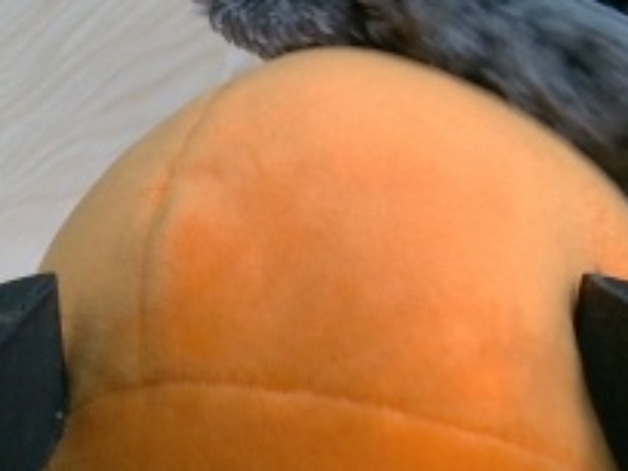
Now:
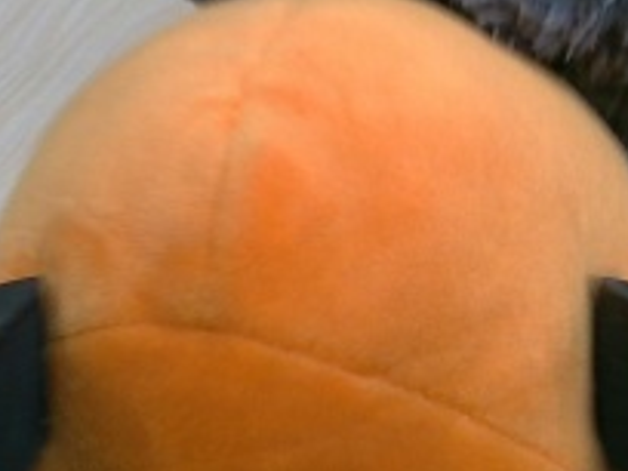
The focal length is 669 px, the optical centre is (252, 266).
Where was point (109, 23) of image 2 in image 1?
[113, 46]
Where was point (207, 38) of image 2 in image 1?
[255, 75]
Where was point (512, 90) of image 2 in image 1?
[535, 162]
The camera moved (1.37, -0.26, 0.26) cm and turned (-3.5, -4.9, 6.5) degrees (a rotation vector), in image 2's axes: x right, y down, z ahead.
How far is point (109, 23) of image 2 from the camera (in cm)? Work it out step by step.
In image 1: (113, 46)
Lens distortion: small
Without the rotation = (113, 46) rotated by (3.5, 4.9, -6.5) degrees = (143, 18)
Disparity in x = 143 - 109 = 34 px
Pixels from centre = 143 - 252 = -109 px
Depth = (focal length * move right - pixels from centre * move ahead) / disparity = (669 * 1.37 - (-109) * 0.26) / 34 = (916.53 - (-28.34)) / 34 = 944.87 / 34 = 27.8 cm
